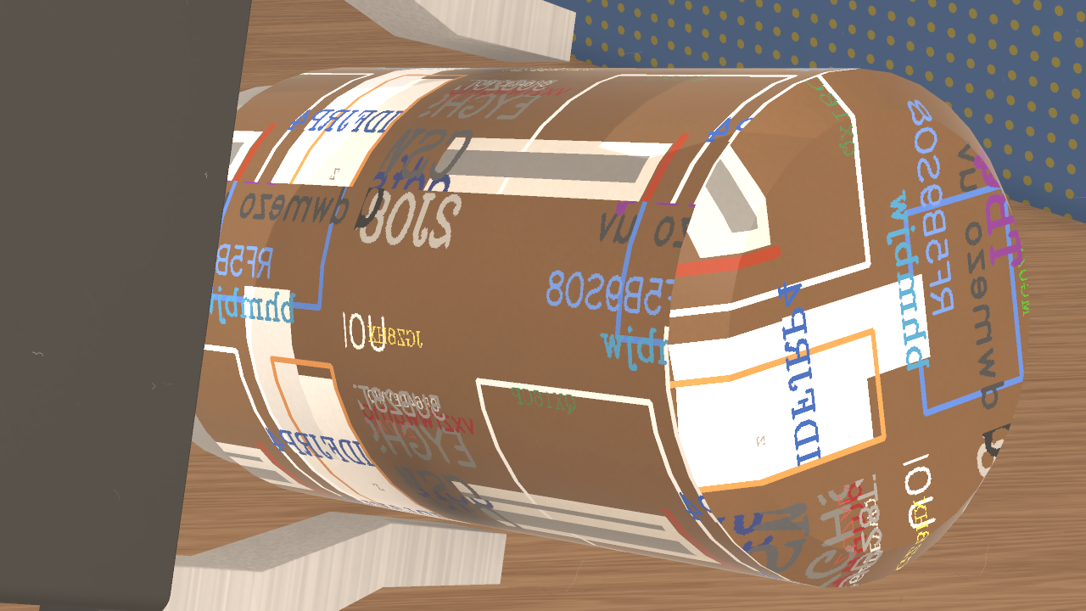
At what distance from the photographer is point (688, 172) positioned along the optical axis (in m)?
0.427

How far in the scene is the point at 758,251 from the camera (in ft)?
1.386

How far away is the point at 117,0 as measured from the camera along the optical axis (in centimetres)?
40.9

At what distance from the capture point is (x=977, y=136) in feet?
10.271

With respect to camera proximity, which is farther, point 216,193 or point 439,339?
point 439,339

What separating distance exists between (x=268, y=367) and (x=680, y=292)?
0.331 ft

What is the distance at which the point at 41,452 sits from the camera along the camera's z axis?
1.330ft

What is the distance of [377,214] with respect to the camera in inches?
18.68

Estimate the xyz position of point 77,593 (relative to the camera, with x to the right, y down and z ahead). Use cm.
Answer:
(-6.4, 4.0, 41.1)

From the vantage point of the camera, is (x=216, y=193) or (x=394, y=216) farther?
(x=394, y=216)

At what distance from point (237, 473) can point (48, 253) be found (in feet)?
7.097

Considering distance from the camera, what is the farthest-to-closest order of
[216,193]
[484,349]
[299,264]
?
[299,264], [484,349], [216,193]

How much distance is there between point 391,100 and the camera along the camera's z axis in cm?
49.6

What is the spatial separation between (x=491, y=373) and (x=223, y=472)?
212.5 centimetres

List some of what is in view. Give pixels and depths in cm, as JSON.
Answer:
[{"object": "jar", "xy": [621, 308], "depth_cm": 42.8}]

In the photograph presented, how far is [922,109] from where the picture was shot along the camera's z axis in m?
0.445

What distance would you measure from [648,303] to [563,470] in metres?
0.038

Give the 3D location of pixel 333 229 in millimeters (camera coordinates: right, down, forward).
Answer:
(-34, -12, 482)
